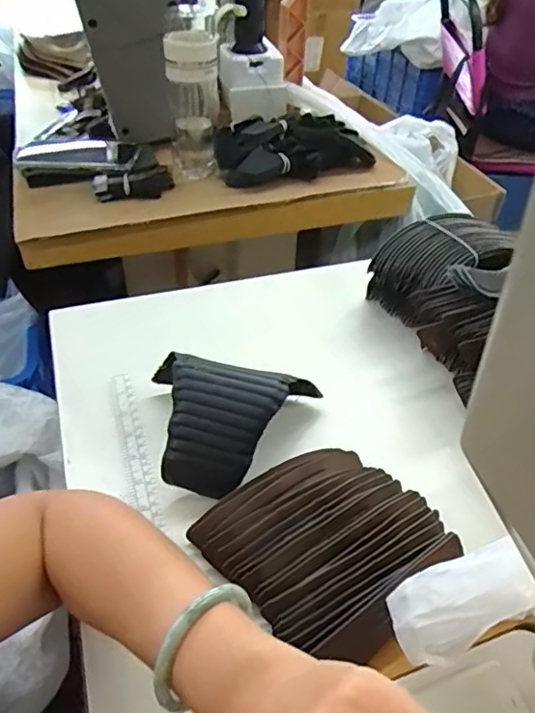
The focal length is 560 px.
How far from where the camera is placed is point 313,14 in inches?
87.60

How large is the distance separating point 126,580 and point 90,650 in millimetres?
66

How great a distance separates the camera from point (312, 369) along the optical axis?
0.561 metres

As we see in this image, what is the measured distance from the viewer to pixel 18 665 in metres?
0.438

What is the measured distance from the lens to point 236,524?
410 mm

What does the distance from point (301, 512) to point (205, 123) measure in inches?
21.51

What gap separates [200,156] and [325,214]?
0.627 feet

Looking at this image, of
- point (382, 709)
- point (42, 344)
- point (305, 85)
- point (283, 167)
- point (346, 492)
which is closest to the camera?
point (382, 709)

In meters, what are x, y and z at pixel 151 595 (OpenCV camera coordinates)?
(-0.063, 0.129, 0.300)

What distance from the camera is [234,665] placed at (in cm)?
23.5

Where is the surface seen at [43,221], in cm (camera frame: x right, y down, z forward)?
(-27.7, -16.7, 69.0)

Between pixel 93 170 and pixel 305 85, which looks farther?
pixel 305 85

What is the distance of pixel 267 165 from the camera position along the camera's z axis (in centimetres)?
74.7

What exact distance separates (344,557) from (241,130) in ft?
1.952

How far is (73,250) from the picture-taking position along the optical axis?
705 mm

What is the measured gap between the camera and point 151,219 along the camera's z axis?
0.695 metres

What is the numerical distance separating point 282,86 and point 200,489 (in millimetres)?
668

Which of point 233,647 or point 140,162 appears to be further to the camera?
point 140,162

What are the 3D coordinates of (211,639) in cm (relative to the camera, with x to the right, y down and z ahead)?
(-2.5, 12.7, 25.1)

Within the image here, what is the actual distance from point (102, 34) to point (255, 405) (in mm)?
577

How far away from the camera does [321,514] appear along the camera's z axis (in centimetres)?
40.6

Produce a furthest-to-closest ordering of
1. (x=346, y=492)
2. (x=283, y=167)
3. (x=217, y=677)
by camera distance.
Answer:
(x=283, y=167)
(x=346, y=492)
(x=217, y=677)
